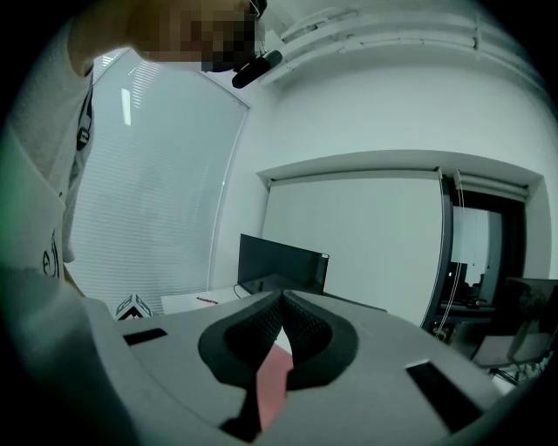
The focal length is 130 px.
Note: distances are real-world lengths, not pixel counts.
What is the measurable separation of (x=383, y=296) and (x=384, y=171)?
2.531ft

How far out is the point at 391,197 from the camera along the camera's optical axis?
65.0cm

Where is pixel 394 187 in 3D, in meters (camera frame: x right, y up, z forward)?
(0.696, 0.224, 0.642)

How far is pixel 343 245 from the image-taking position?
0.781 m

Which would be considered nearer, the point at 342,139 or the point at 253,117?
the point at 342,139

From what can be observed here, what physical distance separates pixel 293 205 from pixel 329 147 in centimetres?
50.1

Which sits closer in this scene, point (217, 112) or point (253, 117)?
point (217, 112)

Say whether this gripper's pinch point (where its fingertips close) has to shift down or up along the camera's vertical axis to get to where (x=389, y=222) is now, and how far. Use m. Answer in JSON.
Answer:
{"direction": "up", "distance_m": 0.063}

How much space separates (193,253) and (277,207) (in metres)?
0.767

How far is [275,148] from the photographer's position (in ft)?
3.572

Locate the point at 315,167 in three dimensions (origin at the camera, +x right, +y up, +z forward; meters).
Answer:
(0.253, 0.413, 0.900)

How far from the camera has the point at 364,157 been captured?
66.3 centimetres

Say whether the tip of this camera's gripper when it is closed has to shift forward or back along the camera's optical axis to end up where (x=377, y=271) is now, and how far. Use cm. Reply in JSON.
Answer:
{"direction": "forward", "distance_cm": 53.3}

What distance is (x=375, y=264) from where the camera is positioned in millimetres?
653

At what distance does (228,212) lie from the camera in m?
1.048

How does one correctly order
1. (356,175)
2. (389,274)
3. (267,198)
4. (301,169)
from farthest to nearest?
(267,198), (301,169), (356,175), (389,274)

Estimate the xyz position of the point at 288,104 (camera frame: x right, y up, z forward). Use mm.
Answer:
(84, 1319, 1146)

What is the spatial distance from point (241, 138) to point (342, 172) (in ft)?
3.085

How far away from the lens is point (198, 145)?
81.3 centimetres

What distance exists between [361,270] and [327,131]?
96.9 centimetres

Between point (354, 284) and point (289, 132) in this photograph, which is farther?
point (289, 132)

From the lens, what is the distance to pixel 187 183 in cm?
79.5

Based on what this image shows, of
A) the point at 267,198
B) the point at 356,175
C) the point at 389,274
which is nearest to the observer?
the point at 389,274

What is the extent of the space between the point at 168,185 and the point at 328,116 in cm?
125.6

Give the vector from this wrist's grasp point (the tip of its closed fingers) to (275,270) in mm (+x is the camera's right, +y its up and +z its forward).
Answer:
(-20, -174, 517)

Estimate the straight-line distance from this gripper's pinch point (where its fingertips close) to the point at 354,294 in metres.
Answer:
0.831

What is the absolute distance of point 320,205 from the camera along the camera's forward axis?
36.10 inches
